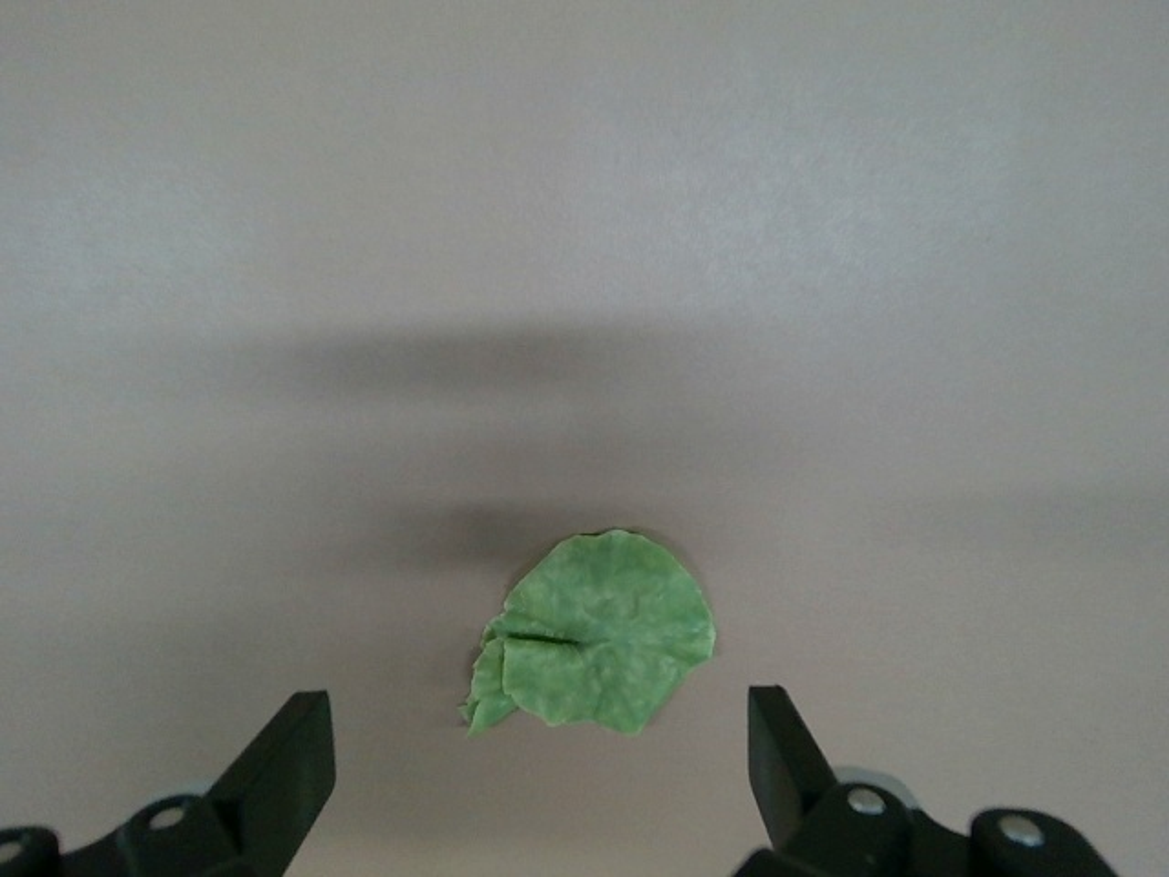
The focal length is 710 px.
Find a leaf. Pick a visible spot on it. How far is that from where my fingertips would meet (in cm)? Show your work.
Where the fingertips would meet: at (541, 698), depth ≈ 16.4 cm
Leaf: at (607, 625), depth ≈ 37.0 cm
Forward = object depth − fingertip depth = 37.0 − 16.4 = 20.6 cm
Right of the fingertips ≈ 2.1 cm
Down from the fingertips ≈ 3.7 cm
Total distance = √(forward² + right² + down²) = √(20.6² + 2.1² + 3.7²) = 21.0 cm
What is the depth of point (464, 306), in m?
0.34
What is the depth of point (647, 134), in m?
0.32
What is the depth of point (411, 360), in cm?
35.1
